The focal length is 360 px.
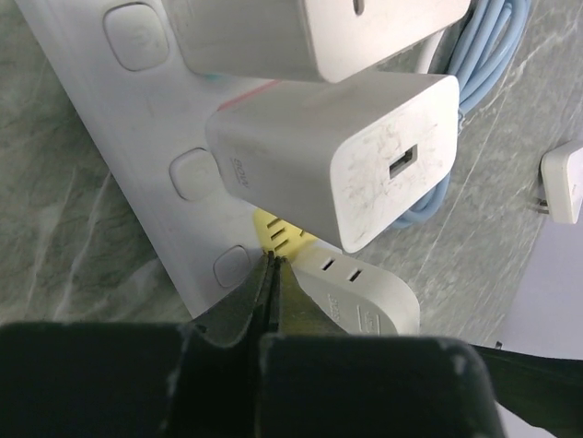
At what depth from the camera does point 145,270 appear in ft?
0.493

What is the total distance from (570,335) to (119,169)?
0.799 meters

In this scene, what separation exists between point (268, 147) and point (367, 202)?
0.029 metres

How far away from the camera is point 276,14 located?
0.220ft

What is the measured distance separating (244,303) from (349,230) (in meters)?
0.033

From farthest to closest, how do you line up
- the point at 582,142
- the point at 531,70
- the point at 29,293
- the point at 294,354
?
the point at 582,142 > the point at 531,70 > the point at 29,293 > the point at 294,354

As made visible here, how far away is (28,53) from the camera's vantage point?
10.3 centimetres

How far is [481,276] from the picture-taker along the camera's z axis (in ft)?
1.576

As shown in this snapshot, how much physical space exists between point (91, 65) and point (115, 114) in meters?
0.013

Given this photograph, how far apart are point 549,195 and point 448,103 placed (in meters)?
0.532

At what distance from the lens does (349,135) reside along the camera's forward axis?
0.082 meters

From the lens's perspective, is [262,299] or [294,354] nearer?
[294,354]

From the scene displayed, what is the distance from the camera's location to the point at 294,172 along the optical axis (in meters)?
0.089

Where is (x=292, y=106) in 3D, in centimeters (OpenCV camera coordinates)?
(0.0, -3.2, 10.4)

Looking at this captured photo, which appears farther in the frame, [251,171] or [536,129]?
[536,129]

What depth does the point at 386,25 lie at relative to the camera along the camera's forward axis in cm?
7.2

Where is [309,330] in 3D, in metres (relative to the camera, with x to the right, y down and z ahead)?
(0.004, 0.024, 0.077)

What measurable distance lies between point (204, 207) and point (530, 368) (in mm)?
145

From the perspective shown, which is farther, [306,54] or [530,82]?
[530,82]

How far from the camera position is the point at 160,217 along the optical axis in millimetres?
119

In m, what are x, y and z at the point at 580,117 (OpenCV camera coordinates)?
(0.454, -0.159, 0.563)

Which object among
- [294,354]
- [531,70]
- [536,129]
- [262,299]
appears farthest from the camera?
[536,129]

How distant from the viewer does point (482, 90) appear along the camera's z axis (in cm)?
23.5
